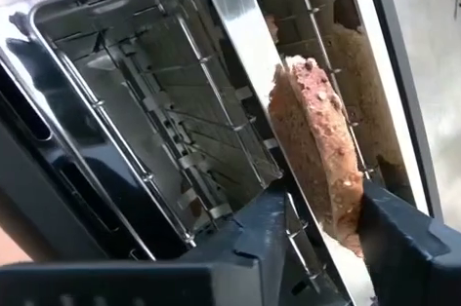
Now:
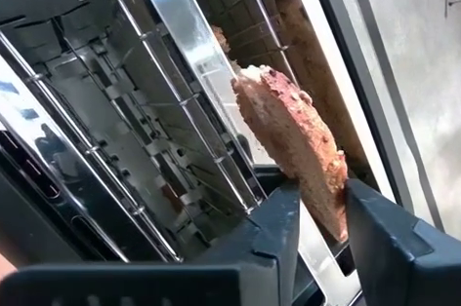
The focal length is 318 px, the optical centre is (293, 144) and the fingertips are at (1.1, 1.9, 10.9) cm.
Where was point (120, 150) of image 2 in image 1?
[153, 161]
